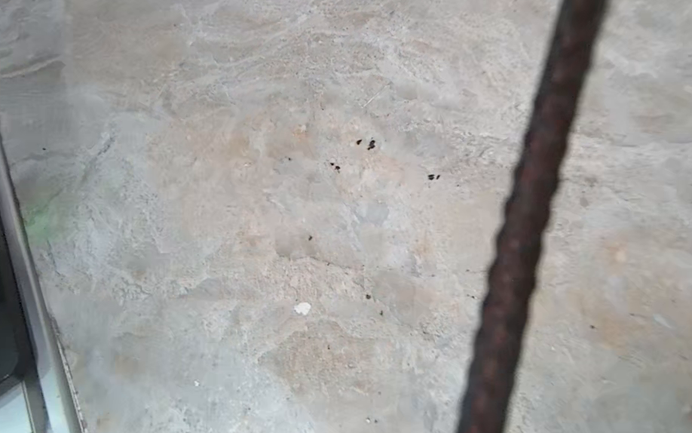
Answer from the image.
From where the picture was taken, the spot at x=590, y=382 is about 23.3 centimeters away.
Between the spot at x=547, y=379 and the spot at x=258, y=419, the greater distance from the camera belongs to the spot at x=258, y=419.
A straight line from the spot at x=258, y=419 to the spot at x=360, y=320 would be 6.8 centimeters long.
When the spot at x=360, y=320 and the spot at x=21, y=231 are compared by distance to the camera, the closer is the spot at x=360, y=320.
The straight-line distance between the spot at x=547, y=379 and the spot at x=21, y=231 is 34.4 centimeters.
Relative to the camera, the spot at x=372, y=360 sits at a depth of 27.2 centimeters.
